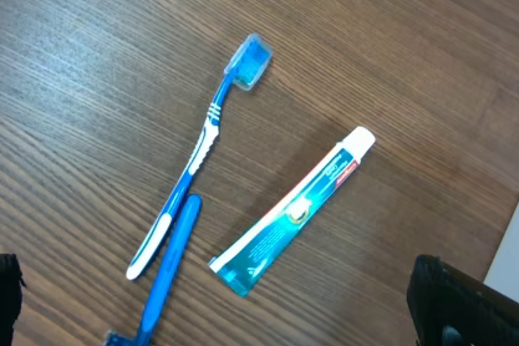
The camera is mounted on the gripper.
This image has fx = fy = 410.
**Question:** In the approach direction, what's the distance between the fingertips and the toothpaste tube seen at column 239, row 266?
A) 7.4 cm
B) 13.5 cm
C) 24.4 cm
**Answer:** B

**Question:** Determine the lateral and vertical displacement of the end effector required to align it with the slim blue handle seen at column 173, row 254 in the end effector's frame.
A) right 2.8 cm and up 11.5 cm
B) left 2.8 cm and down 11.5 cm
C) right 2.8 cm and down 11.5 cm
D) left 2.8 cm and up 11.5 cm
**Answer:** B

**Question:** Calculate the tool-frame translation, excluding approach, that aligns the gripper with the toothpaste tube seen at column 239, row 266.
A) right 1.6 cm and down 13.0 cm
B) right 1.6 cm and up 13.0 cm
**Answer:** A

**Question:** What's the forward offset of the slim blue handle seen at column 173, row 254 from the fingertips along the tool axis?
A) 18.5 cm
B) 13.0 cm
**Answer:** B

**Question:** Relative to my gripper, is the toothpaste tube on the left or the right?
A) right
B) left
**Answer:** A

